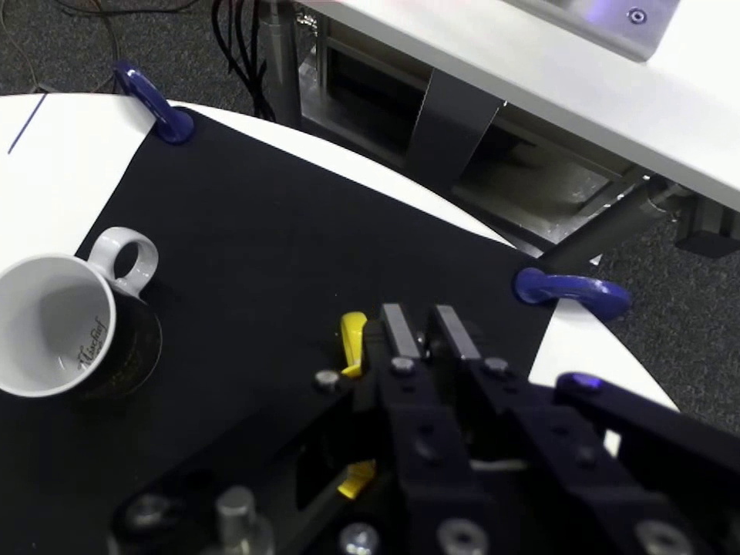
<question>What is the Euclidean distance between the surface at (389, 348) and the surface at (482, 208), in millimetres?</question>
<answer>About 816mm.</answer>
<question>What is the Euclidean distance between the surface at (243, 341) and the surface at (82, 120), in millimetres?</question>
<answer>About 248mm.</answer>
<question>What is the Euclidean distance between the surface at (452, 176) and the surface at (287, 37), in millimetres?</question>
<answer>About 302mm.</answer>
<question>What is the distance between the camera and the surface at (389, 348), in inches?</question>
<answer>About 5.7in.</answer>
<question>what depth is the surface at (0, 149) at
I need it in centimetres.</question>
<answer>About 43.2cm.</answer>
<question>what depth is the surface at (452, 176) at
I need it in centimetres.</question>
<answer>About 75.9cm.</answer>
